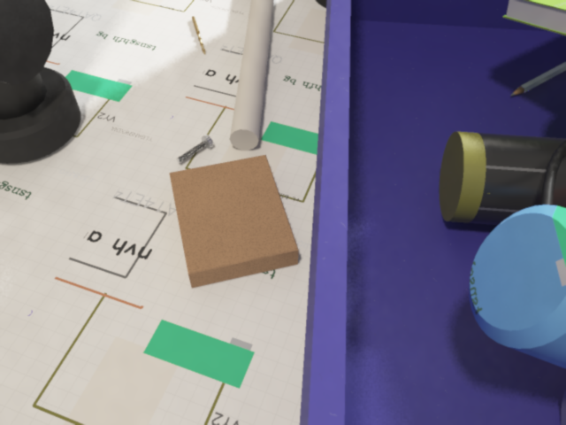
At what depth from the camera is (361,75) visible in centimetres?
53.0

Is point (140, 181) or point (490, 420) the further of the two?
point (140, 181)

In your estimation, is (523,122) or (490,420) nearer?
(490,420)

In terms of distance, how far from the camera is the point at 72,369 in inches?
13.69

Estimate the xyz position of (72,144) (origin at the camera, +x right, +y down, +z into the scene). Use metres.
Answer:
(-0.186, -0.060, 0.472)

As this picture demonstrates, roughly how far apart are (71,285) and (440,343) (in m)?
0.262

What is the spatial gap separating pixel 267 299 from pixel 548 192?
0.646 ft

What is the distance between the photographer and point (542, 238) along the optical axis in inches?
8.89

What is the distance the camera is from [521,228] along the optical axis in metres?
0.238

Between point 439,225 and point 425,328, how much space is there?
91 mm

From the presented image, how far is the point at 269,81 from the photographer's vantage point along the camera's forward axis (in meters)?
0.529

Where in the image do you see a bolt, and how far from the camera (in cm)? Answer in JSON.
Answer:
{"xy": [204, 142], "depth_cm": 46.4}

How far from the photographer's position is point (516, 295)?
0.745 feet

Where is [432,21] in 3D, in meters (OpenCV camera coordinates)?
(0.163, -0.207, 0.583)

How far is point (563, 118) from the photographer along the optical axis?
0.495m

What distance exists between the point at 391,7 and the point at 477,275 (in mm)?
409

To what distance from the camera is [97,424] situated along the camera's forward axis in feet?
1.072

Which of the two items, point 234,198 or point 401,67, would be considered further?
point 401,67
